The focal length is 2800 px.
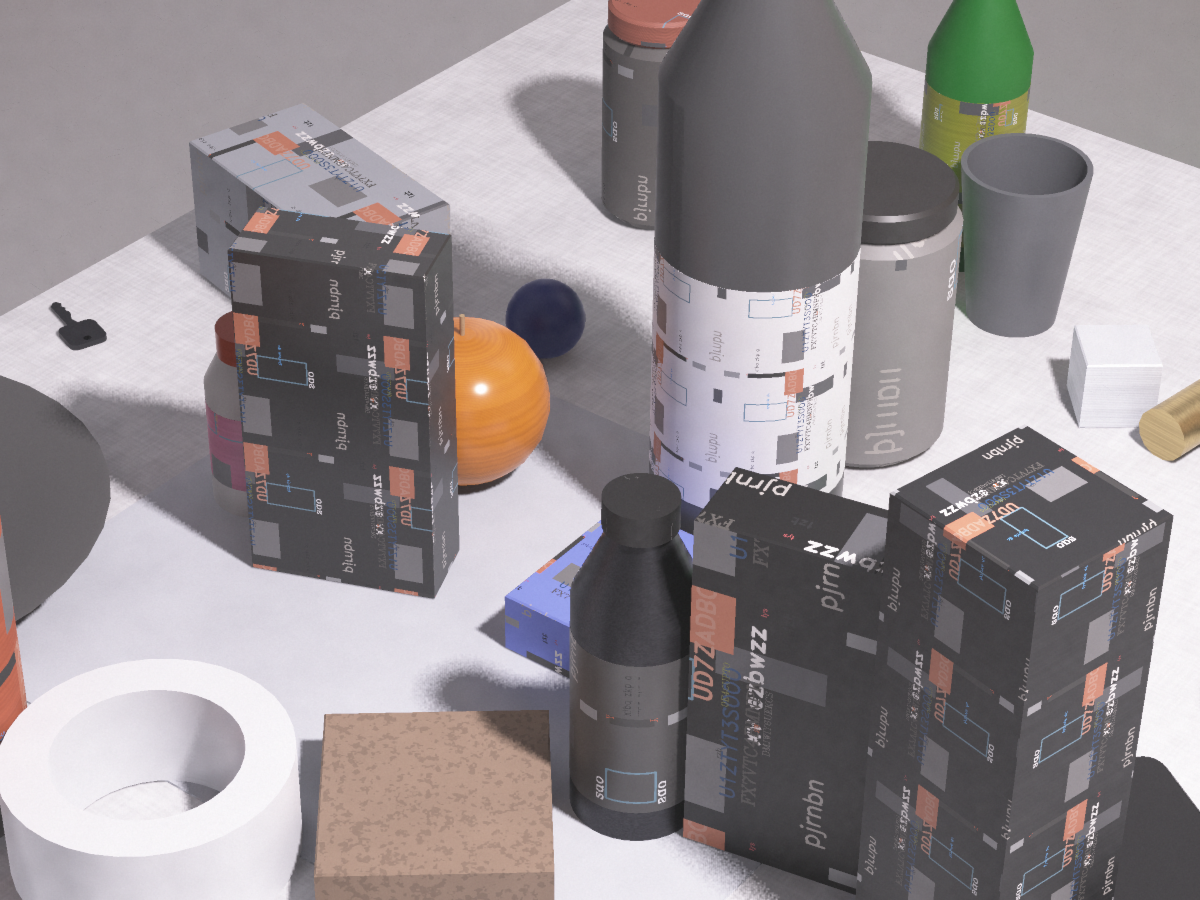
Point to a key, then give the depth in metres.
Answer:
(78, 330), 1.411 metres

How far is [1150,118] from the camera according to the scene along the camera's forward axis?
3.01m

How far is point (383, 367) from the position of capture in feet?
3.85

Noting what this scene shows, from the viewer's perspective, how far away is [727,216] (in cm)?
113.9

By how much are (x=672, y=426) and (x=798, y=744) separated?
8.05 inches

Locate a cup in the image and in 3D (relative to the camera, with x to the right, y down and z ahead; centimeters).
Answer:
(1020, 228), at (20.7, -10.9, 137.3)

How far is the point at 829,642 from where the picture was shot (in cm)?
102.5

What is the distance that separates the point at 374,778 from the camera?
1.11 meters

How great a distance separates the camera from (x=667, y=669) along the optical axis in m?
1.06

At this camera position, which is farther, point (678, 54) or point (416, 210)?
point (416, 210)

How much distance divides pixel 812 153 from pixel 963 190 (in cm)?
28.4

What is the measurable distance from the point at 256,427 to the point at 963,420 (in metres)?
0.36

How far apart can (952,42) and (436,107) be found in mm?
342

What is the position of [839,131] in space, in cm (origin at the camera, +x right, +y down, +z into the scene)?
(9.6, -12.8, 112.5)

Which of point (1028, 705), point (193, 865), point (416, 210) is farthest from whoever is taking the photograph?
point (416, 210)

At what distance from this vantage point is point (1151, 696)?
3.903 ft

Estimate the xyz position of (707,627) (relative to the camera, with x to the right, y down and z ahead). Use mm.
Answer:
(40, 67, 1048)

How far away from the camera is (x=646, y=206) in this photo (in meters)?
1.49

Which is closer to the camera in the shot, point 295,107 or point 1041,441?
point 1041,441
